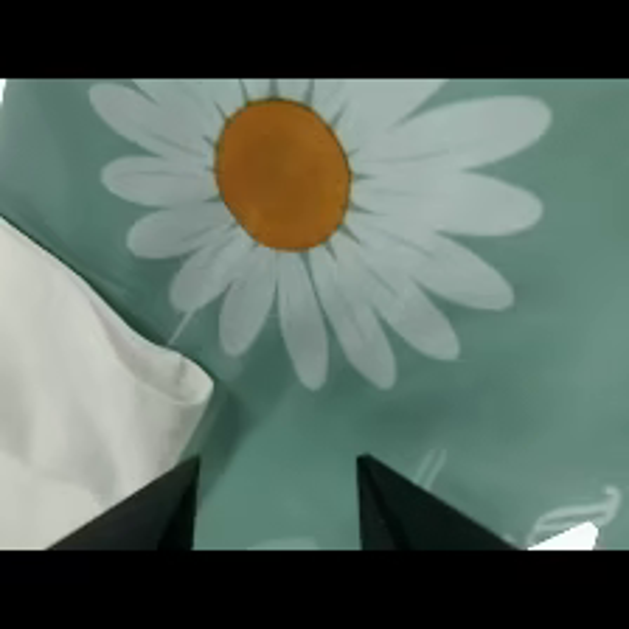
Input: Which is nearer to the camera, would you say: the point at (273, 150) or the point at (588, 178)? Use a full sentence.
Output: In the comparison between the point at (273, 150) and the point at (588, 178), the closer to the camera is the point at (588, 178).
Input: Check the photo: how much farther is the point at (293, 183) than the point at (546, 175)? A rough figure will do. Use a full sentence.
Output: Measured from the camera, the point at (293, 183) sits behind the point at (546, 175) by 3 cm.
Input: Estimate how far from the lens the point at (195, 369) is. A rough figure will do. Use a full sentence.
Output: The point at (195, 369) has a depth from the camera of 23 cm.
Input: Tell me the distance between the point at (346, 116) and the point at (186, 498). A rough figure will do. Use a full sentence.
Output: Taking depth into account, the point at (346, 116) and the point at (186, 498) are 11 cm apart.
